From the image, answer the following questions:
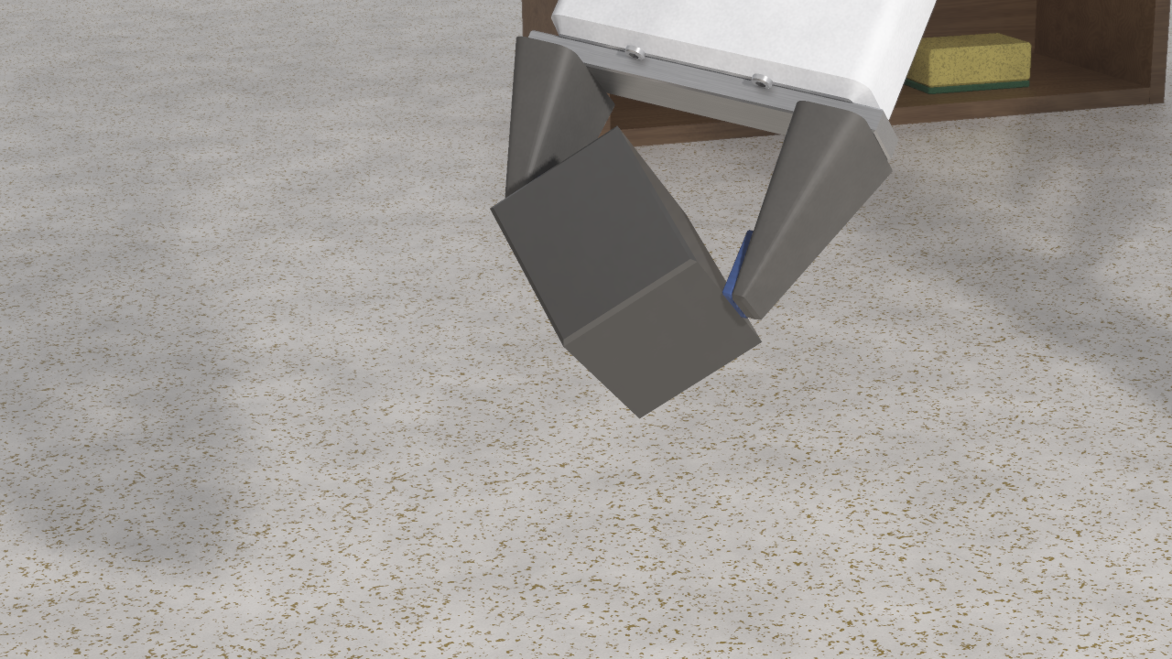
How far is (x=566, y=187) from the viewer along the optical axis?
46.4 cm

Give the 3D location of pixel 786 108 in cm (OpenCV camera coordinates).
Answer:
(4.6, -5.1, 47.2)

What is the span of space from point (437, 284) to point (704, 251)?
80.6 cm

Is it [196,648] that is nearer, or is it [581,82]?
[581,82]

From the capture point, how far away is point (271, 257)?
4.457 ft

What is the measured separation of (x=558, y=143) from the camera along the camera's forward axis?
1.624 ft

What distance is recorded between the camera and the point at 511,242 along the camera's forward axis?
0.46 m

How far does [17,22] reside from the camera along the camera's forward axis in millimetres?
2430

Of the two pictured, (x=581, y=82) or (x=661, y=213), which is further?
(x=581, y=82)

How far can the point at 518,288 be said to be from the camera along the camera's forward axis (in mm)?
1275

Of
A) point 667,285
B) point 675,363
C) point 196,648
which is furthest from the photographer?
point 196,648

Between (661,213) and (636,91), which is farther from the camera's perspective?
(636,91)

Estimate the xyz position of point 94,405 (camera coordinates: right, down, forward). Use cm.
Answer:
(-25.8, 4.0, 107.4)

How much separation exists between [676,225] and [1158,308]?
0.82 m

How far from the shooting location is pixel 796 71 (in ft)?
1.54

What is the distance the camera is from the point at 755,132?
170.9 centimetres

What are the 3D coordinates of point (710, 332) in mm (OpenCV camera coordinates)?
(29, 1, 475)

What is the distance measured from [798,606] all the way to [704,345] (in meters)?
0.36

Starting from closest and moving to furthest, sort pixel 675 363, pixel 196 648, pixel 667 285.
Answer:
pixel 667 285 < pixel 675 363 < pixel 196 648

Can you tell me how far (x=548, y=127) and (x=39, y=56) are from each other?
1805 mm

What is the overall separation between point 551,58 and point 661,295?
7.4cm

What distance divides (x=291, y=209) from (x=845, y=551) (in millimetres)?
722

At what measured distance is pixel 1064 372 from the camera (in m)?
1.10
